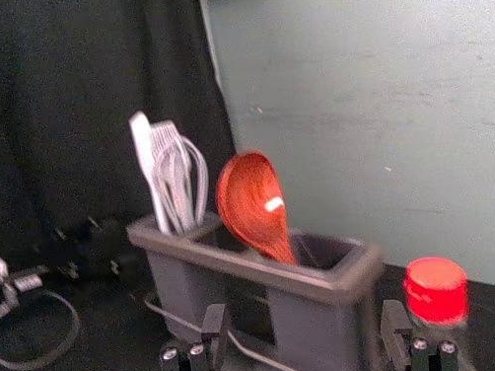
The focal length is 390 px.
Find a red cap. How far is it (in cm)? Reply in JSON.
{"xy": [434, 284], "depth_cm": 20.0}
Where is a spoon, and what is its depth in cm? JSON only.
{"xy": [250, 204], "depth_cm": 27.7}
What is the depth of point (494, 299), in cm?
44.2
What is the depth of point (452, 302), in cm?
19.8
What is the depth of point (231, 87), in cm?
100.4
